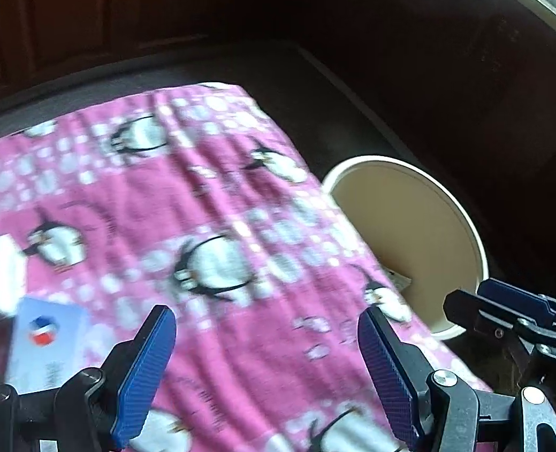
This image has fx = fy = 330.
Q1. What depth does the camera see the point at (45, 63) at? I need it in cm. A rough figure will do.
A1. 83 cm.

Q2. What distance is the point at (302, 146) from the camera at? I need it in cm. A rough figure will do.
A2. It's roughly 110 cm from the lens.

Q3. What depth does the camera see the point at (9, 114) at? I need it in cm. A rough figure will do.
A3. 84 cm from the camera.

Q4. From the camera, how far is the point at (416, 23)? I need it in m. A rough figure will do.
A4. 0.89 m from the camera.

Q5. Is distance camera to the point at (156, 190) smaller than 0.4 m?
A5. Yes.

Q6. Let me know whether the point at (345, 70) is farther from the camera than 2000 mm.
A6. No.

